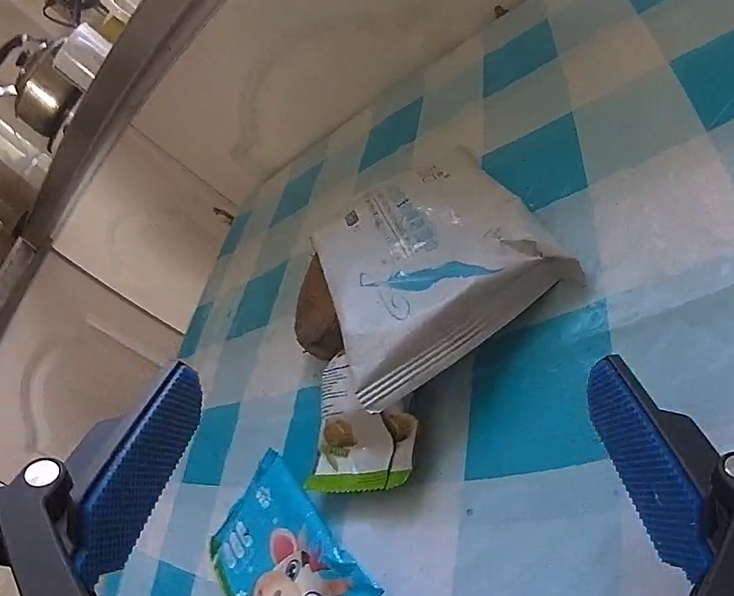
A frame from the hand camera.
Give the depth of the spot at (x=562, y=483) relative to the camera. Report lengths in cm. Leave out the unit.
13.8
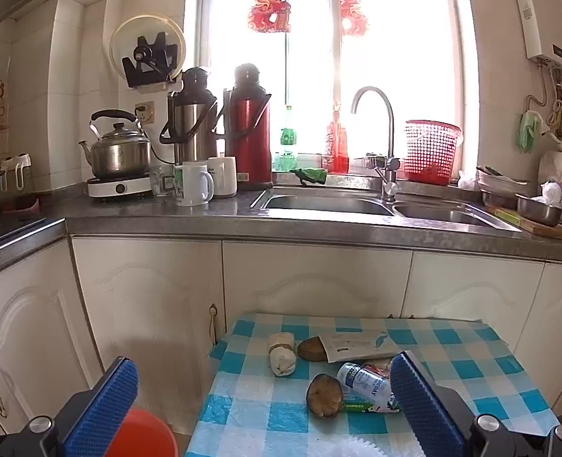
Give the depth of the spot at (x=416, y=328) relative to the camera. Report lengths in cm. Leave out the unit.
61.1
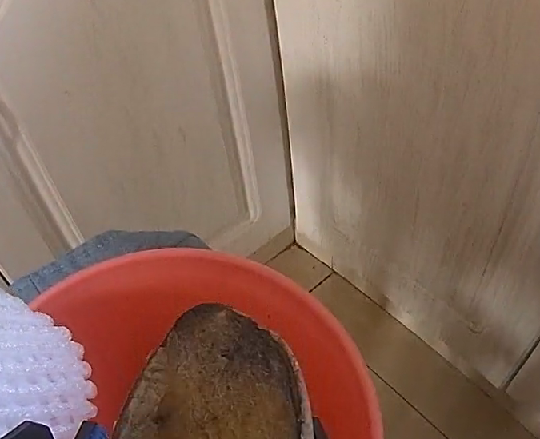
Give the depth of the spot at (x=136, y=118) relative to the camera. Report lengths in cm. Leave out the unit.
51.0
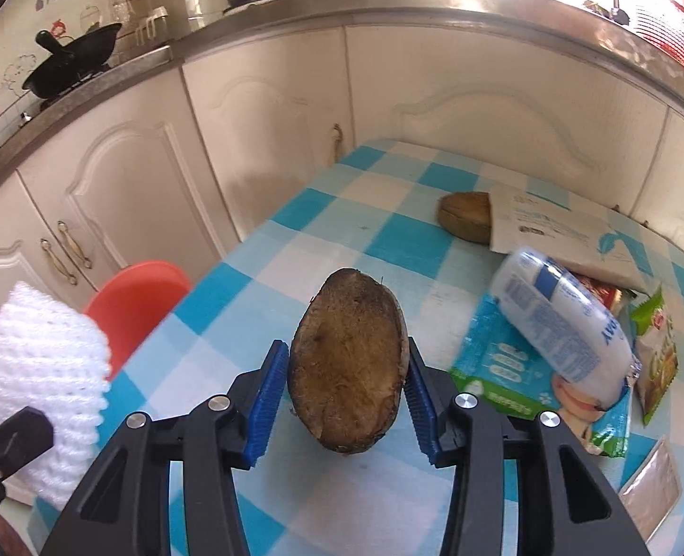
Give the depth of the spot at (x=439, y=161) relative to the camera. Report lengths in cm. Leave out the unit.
30.0
